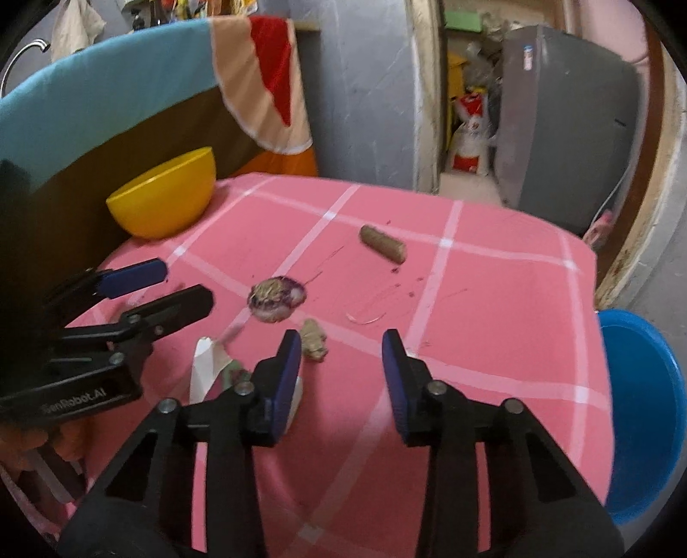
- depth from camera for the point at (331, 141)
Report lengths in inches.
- I'd say 24.0 in.
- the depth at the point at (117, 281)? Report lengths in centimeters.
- 13.2 cm.
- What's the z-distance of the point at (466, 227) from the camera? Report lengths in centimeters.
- Approximately 19.9 cm.
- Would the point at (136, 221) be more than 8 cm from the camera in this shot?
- yep
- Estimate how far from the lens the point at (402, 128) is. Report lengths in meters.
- I'd estimate 0.522 m.
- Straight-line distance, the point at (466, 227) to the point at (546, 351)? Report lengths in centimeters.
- Around 12.4 cm, point to point.
